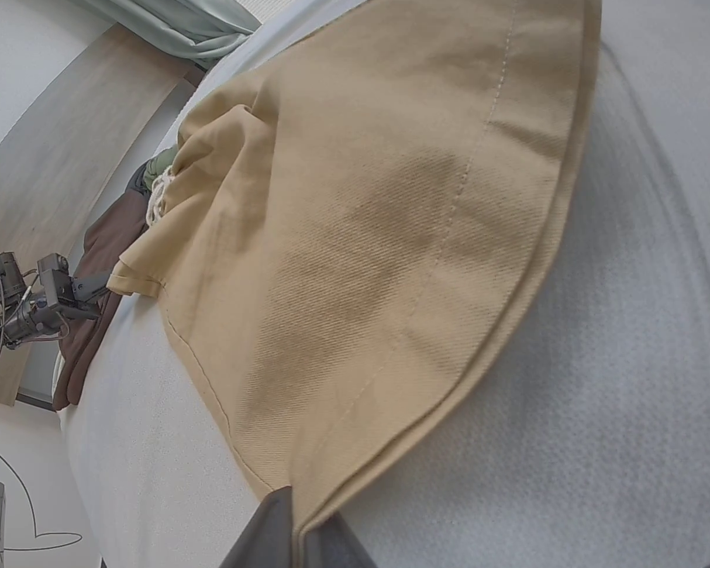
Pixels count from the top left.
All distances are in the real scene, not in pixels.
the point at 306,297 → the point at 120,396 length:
0.269 m
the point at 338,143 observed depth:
0.089 m
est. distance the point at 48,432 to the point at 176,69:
1.469 m
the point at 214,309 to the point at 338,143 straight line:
0.124 m
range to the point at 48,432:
0.576 m
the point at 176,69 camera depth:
1.006 m
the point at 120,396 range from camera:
0.224 m
